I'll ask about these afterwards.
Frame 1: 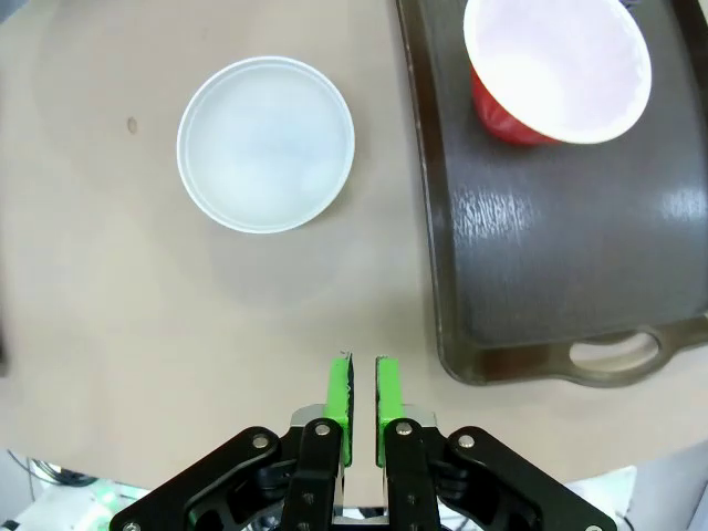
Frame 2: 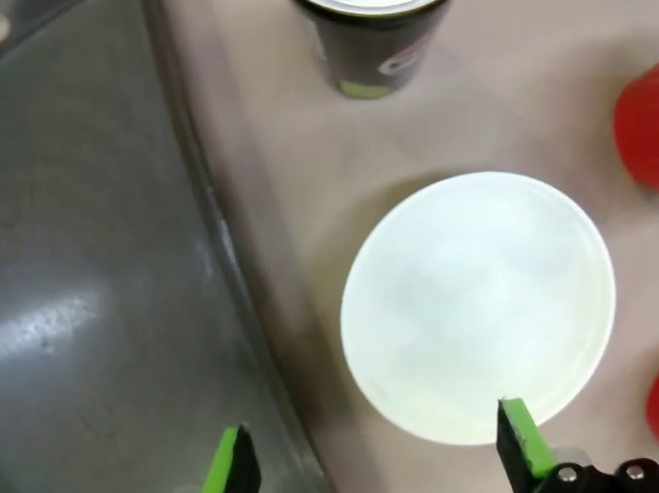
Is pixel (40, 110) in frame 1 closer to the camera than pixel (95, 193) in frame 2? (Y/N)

N

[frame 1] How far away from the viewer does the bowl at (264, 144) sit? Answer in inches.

approx. 11.2 inches

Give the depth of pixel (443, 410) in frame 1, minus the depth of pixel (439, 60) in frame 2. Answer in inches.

4.1 inches

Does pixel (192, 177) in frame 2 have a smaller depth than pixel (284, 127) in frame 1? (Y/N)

Y

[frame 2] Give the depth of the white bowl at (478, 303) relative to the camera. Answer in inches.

approx. 7.9 inches

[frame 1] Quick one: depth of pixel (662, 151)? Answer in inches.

approx. 9.7 inches

